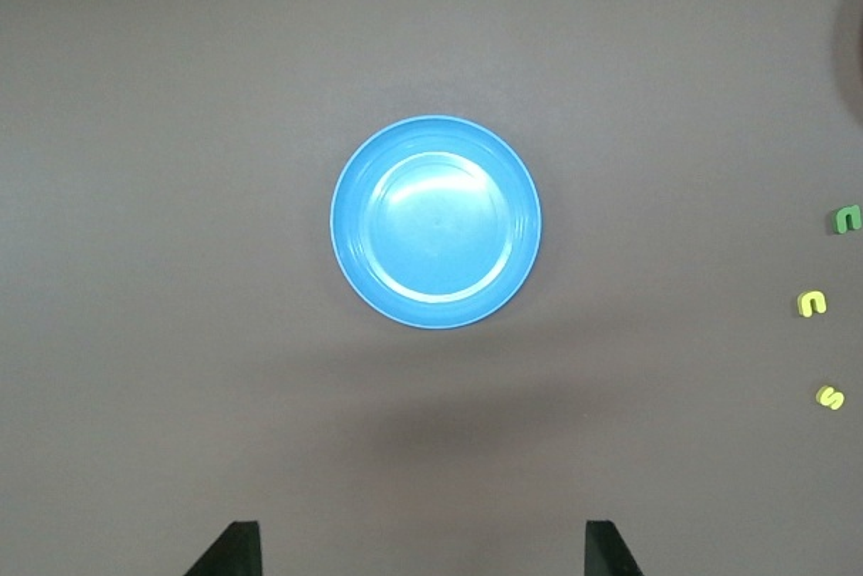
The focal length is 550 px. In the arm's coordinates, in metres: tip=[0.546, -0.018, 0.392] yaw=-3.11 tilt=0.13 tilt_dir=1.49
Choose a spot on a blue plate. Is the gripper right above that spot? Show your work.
Blue plate: at (434, 204)
Where the gripper would land: (454, 304)
Error right in the picture: about -0.018 m
Error up in the picture: about 0.097 m
Picture right, in the arm's axes = (cos(yaw), sin(yaw)) = (cos(-3.11), sin(-3.11)) = (-1.000, -0.032)
Picture up, in the arm's axes = (-sin(yaw), cos(yaw)) = (0.032, -1.000)
Move = error right * picture right + error up * picture up = -0.018 * (-1.000, -0.032) + 0.097 * (0.032, -1.000) = (0.021, -0.096) m
New position = tip + move = (0.546, -0.018) + (0.021, -0.096) = (0.567, -0.114) m
Length of the move = sqrt(0.021^2 + (-0.096)^2) = 0.098 m
Lined up (within 0.02 m)? 0.098 >= 0.02, so no
